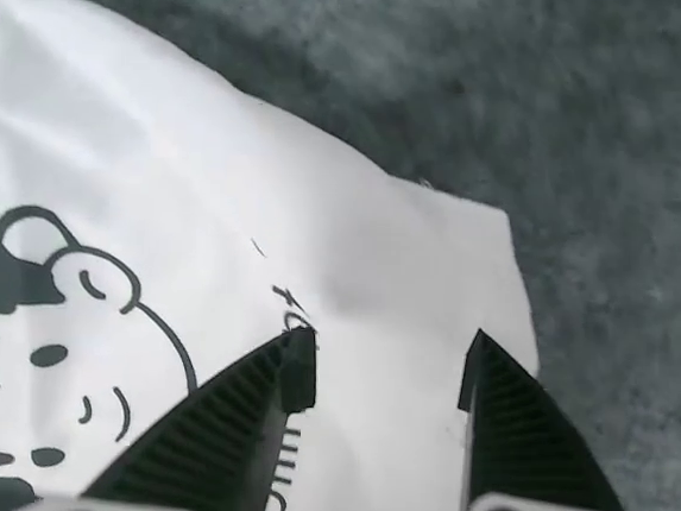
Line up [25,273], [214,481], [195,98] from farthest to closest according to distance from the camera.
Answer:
[25,273] → [195,98] → [214,481]

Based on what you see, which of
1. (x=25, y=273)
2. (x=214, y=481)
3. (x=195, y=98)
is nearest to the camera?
(x=214, y=481)

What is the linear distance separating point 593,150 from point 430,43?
58 mm

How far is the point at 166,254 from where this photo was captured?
168 millimetres

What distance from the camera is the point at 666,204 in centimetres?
16.2

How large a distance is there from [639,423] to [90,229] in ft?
0.639

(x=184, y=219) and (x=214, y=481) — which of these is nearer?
(x=214, y=481)

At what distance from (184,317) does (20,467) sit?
88 mm

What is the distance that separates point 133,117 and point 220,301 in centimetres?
6.0

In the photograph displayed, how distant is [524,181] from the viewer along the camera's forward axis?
6.34 inches

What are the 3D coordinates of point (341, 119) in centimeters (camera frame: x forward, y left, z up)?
(15.7, 0.0, 4.0)

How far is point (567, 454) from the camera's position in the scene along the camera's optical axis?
89 mm

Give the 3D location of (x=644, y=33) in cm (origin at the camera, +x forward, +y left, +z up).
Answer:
(14.8, -8.5, 6.2)

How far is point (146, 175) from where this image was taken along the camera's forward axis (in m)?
0.161

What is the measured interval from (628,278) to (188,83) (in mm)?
146

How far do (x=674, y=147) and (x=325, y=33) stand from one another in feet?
0.353

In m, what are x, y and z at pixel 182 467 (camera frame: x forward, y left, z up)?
(0.087, 0.025, -0.034)

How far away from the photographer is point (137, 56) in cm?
14.8

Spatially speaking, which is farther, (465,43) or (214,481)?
(465,43)

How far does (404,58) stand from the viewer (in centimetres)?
15.2

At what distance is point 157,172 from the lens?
0.160 m

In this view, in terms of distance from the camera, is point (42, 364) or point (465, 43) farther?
point (42, 364)

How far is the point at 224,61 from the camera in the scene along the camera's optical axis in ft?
0.501
